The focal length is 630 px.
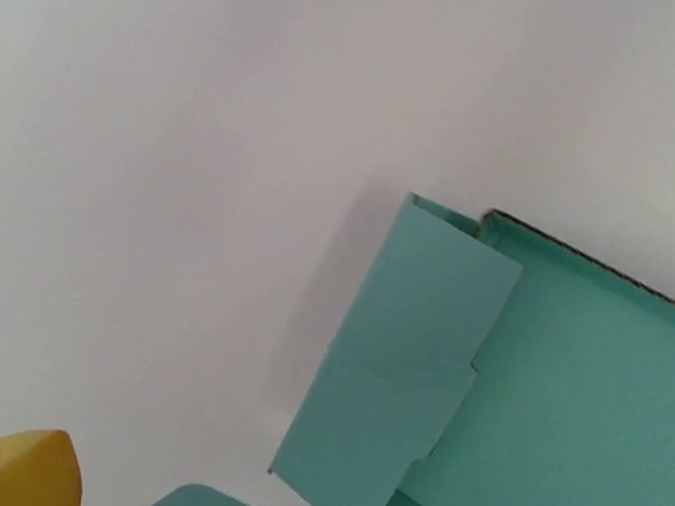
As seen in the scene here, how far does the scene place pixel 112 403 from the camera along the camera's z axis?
0.914ft

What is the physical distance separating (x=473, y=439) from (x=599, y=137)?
11.2 centimetres

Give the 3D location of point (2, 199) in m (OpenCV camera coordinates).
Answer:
(-0.160, -0.026, 0.309)

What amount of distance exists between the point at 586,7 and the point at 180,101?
0.550 ft

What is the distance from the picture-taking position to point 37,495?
9.1cm

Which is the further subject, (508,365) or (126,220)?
(126,220)

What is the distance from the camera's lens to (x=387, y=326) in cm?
20.2

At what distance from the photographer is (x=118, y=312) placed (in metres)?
0.28

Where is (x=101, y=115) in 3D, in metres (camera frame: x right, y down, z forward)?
(-0.107, -0.063, 0.288)

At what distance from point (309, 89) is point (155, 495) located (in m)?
0.18

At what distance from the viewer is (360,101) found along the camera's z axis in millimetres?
238

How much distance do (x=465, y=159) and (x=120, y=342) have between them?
167 mm

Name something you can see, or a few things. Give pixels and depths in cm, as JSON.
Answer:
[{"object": "box", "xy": [612, 406], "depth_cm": 19.8}]

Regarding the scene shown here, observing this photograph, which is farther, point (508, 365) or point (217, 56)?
point (217, 56)

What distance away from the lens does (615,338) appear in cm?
19.8

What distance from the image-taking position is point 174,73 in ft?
0.90

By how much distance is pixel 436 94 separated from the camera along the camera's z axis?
0.742 ft

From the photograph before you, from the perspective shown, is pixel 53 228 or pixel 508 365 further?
pixel 53 228
